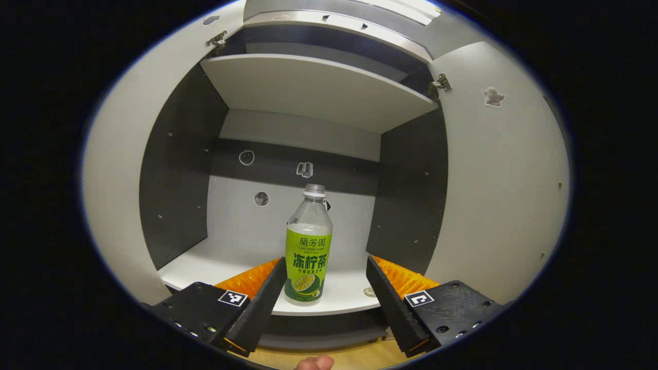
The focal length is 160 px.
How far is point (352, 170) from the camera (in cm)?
45.5
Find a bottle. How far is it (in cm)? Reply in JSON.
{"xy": [308, 246], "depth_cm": 17.9}
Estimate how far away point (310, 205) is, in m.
0.208
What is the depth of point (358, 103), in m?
0.322
